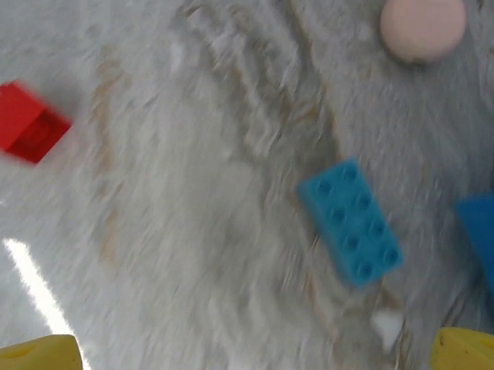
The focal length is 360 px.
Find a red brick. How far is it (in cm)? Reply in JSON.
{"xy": [21, 121], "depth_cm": 16.5}
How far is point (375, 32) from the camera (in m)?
0.220
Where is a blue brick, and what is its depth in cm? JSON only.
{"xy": [351, 222], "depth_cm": 19.2}
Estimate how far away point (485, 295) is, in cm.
21.7
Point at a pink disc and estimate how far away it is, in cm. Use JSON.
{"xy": [422, 24], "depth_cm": 20.3}
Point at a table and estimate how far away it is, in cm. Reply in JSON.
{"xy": [187, 285], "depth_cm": 19.9}
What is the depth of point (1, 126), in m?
0.164
